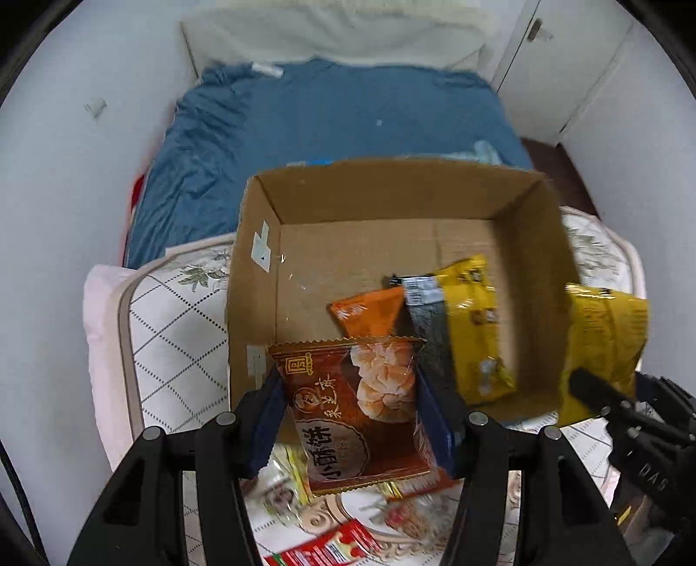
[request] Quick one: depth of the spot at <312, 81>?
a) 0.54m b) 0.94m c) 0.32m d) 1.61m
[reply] b
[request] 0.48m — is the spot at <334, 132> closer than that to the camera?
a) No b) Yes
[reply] a
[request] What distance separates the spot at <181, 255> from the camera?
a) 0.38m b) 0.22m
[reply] a
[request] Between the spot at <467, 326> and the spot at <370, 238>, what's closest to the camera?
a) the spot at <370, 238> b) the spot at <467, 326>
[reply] b
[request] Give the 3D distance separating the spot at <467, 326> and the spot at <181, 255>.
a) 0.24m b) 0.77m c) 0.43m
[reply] c
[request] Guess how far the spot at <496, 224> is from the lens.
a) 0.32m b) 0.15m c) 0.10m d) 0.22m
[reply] a
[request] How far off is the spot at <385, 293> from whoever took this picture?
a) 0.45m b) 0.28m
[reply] b
